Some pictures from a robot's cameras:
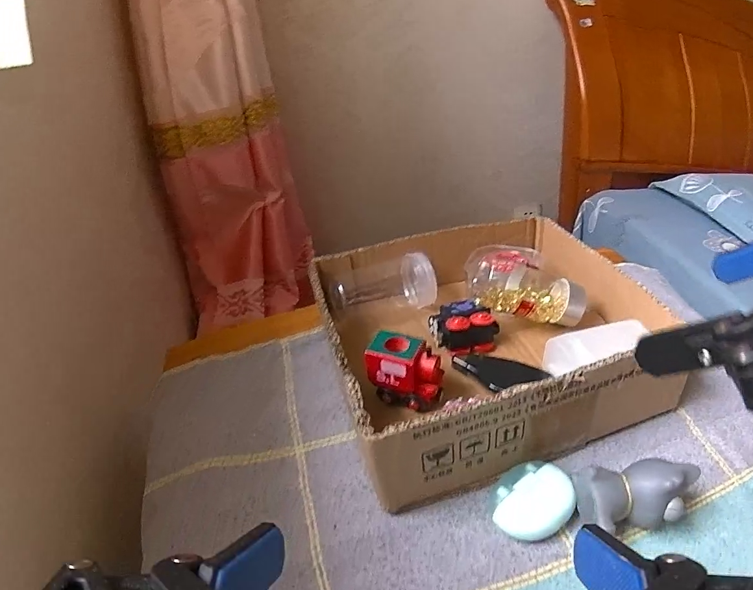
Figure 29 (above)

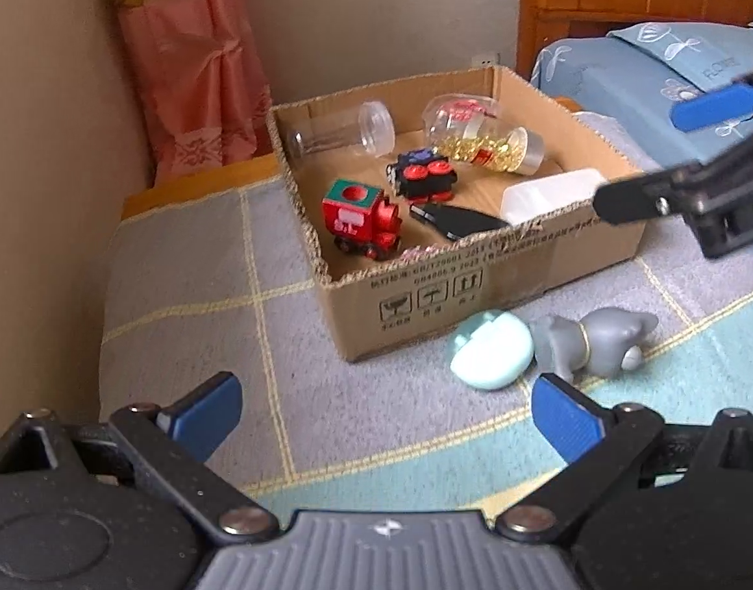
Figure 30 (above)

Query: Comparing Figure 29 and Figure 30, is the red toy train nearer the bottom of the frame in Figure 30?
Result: no
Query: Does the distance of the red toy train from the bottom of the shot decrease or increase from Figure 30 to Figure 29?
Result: decrease
